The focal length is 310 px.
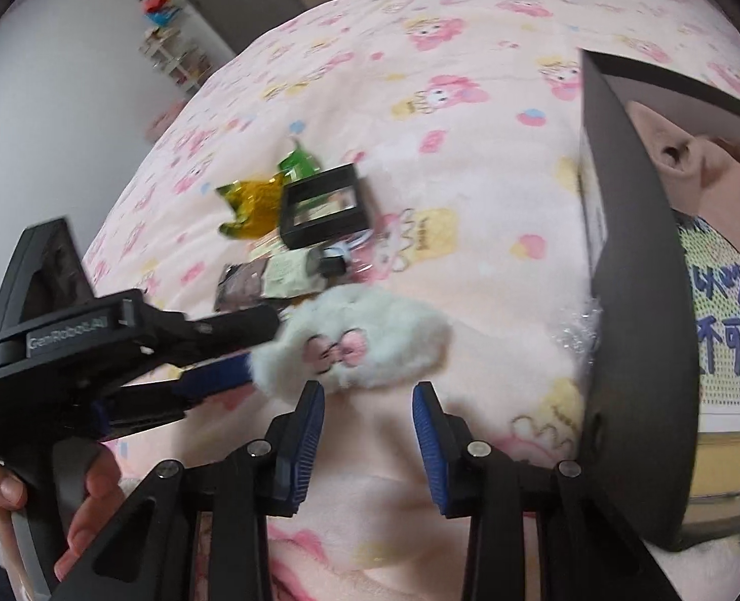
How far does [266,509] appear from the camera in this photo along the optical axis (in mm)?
62

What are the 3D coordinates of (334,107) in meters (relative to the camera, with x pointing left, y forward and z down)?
(0.040, 0.315, -0.229)

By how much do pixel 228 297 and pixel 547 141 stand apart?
0.302 metres

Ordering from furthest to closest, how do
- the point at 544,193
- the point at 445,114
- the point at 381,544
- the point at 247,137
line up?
the point at 247,137, the point at 445,114, the point at 544,193, the point at 381,544

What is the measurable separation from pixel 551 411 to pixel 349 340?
0.110m

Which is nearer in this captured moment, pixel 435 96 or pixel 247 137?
pixel 435 96

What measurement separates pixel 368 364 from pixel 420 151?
0.188 metres

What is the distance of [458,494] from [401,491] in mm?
87

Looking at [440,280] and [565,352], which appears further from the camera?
[440,280]

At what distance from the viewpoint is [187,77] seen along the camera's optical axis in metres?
1.588

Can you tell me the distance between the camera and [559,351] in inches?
5.48

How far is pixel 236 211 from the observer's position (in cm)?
31.2

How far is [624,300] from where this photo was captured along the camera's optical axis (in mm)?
96

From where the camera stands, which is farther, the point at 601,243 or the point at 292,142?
the point at 292,142

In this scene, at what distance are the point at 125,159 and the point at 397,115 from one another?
2228 mm

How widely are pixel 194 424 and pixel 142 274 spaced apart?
0.862ft

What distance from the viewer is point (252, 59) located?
67.6 cm

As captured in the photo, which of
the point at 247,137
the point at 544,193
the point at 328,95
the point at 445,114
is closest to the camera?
the point at 544,193

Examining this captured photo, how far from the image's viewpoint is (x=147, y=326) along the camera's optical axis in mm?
85

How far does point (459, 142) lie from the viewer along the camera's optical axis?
9.04 inches

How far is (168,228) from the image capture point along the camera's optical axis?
0.364 m

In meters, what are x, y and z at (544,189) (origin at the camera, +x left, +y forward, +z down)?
(-0.125, 0.188, -0.081)

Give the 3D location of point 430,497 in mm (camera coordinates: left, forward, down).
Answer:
(-31, 132, 99)
